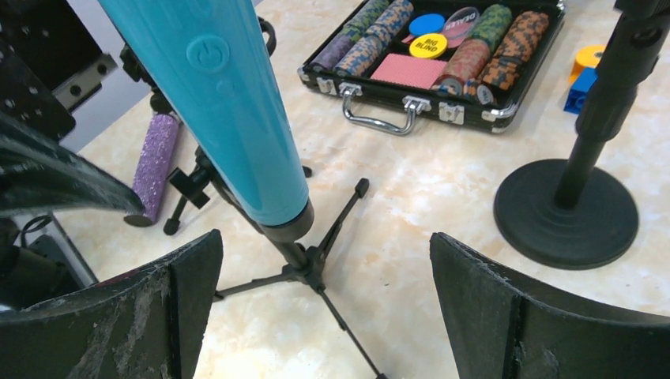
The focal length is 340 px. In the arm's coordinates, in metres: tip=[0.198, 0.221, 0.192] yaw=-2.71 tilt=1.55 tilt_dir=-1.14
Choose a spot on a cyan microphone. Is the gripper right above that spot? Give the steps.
Cyan microphone: at (229, 103)
Spot straight below the gripper: (390, 348)
Error right in the picture ≈ -0.010 m
Error up in the picture ≈ 0.009 m
Picture right, in the arm's axes = (cos(yaw), sin(yaw)) = (cos(-2.71), sin(-2.71)) = (-0.908, -0.418)
Picture up, in the arm's axes = (-sin(yaw), cos(yaw)) = (0.418, -0.908)
Move = error right * picture right + error up * picture up = -0.010 * (-0.908, -0.418) + 0.009 * (0.418, -0.908) = (0.013, -0.004) m
Target = tip + move = (0.198, 0.221) + (0.013, -0.004) = (0.211, 0.217) m
Length of the move = sqrt(0.013^2 + (-0.004)^2) = 0.014 m
Lined up (within 0.02 m)? 0.014 < 0.02, so yes
